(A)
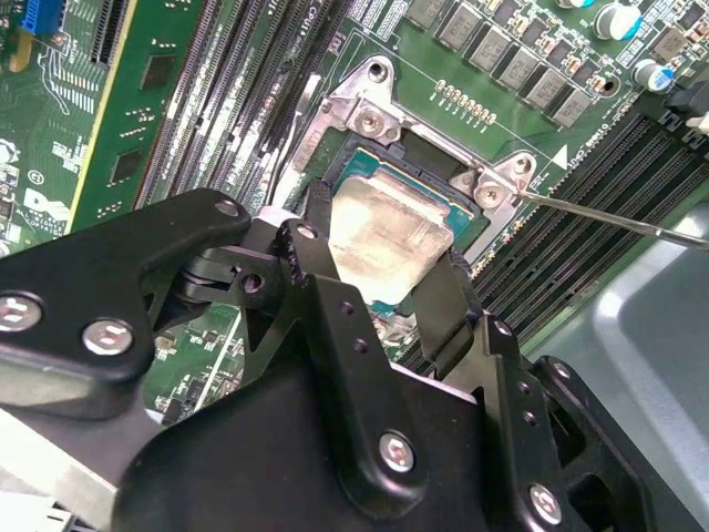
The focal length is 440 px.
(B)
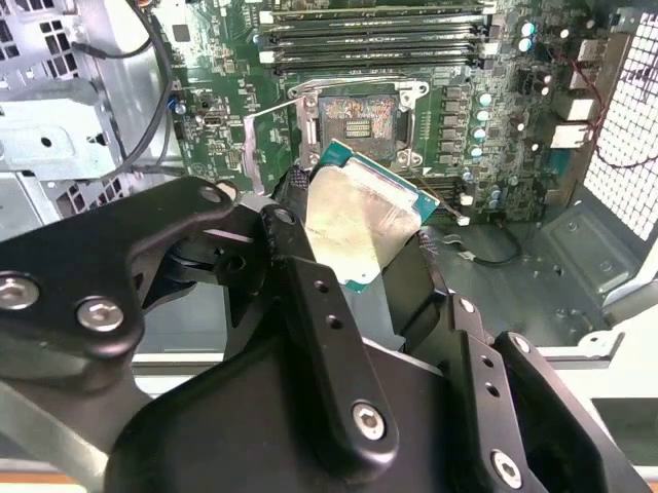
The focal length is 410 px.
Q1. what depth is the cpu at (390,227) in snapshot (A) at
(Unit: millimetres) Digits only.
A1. 143

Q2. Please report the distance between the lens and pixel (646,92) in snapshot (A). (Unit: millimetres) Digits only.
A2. 129

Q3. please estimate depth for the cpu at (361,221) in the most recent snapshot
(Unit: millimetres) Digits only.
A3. 145

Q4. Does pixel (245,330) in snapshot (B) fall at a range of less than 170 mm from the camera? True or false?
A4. True.

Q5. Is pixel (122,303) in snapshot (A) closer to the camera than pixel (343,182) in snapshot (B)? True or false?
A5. True.

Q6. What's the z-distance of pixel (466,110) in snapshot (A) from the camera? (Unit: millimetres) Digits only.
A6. 134

